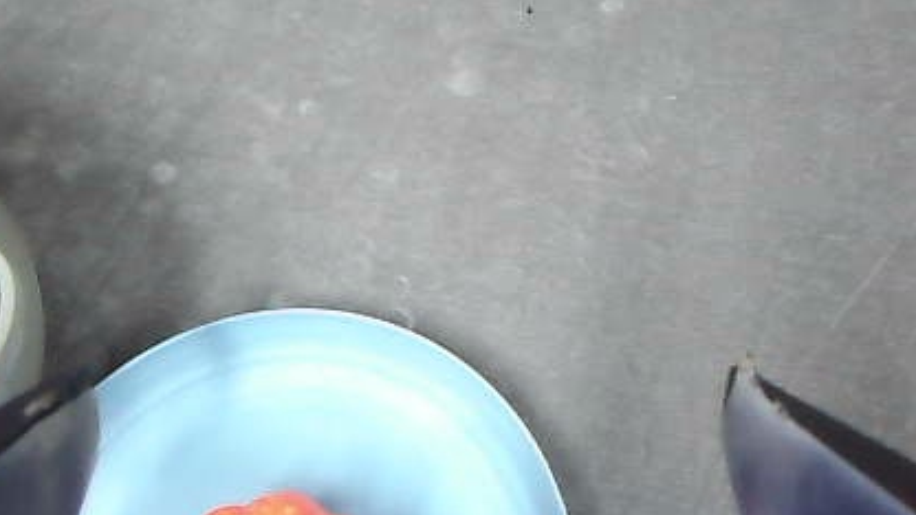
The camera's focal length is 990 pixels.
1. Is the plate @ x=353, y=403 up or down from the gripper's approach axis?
Move down.
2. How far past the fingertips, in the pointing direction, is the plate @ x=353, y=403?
The plate @ x=353, y=403 is 20.8 centimeters ahead.
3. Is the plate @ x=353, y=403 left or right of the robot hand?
Looks like left.
